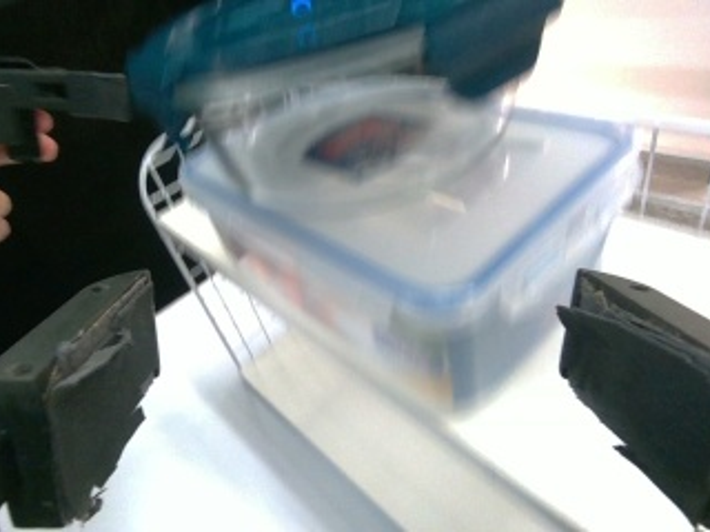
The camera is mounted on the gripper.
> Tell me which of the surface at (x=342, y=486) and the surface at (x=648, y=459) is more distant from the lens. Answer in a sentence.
The surface at (x=342, y=486) is further.
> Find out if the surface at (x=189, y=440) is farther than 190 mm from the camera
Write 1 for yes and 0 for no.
1
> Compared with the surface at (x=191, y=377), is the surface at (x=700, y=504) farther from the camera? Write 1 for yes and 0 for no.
0
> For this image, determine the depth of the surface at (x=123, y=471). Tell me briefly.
Around 429 mm.
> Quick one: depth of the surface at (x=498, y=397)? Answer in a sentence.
That's 192 mm.
